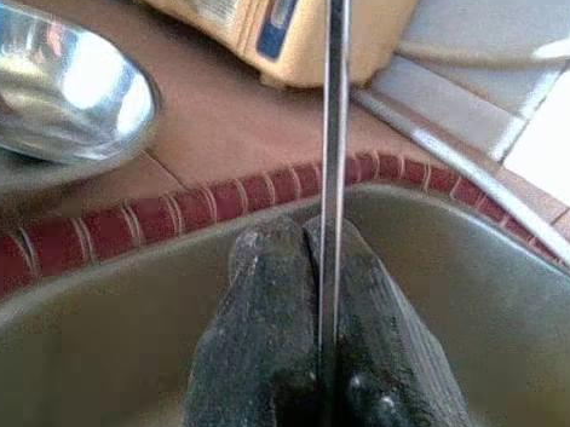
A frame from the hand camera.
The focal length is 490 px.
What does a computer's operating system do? It manages the computer's hardware and lets other programs run on it.
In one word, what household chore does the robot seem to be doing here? Washing
From where the camera stands, is the spot at pixel (214,232) or the spot at pixel (554,7) closer? spot at pixel (214,232)
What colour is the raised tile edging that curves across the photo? Dark red
I need to know which is nearer the camera, the spot near (18,110) or the spot at pixel (228,17). spot near (18,110)
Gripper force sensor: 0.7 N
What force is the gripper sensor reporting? 0.7 N
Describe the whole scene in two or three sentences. Dark gripper fingers reach over a sink, with a thin, shiny metal piece running up between them. The sink is edged with raised tiles and set in a tiled counter. A shiny metal bowl sits at the left, and a yellowish object with a dark blue patch stands behind the edging.
